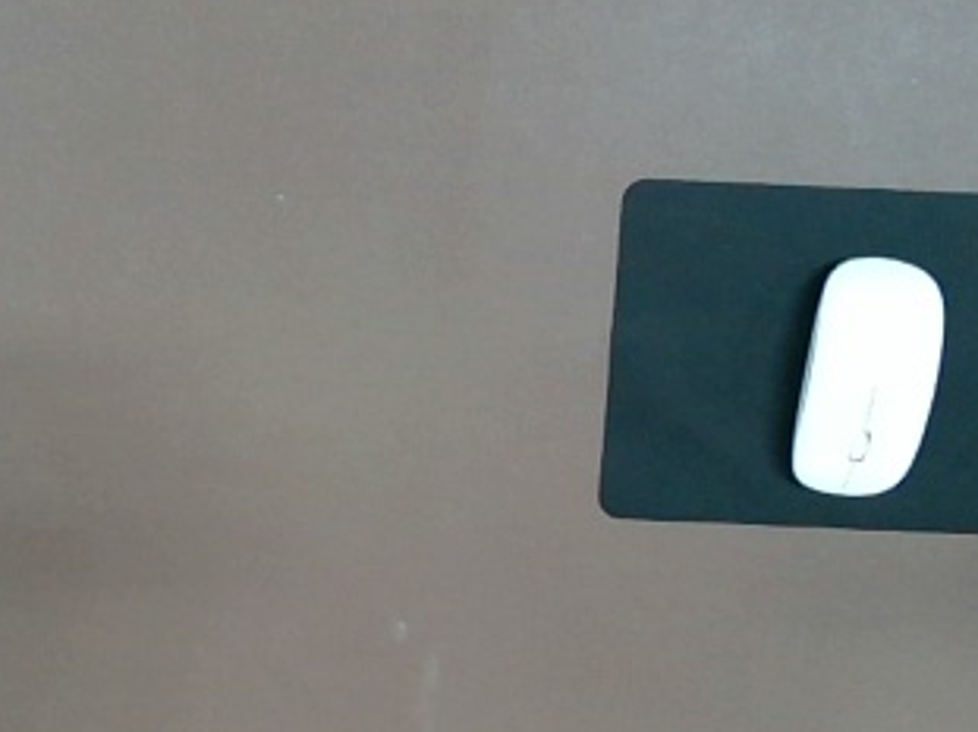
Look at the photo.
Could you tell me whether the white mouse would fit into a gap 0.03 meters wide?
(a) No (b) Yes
a
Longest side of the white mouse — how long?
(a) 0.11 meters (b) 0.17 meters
a
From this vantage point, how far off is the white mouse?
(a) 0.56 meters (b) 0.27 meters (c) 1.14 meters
a
